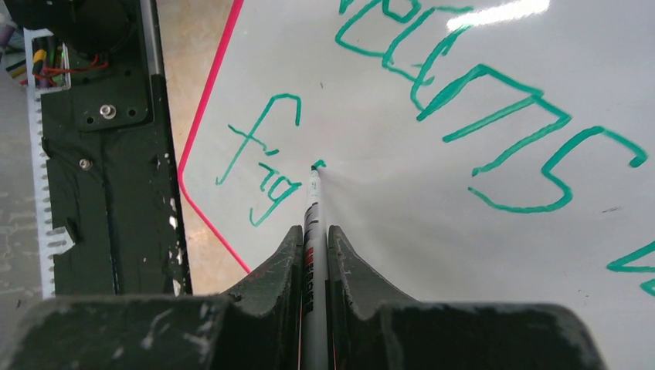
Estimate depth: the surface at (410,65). 0.141 m
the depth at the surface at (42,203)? 0.307 m
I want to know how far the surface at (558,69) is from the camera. 0.113 m
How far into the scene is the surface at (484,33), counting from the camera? 0.121 m
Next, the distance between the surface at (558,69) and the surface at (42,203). 0.400 m
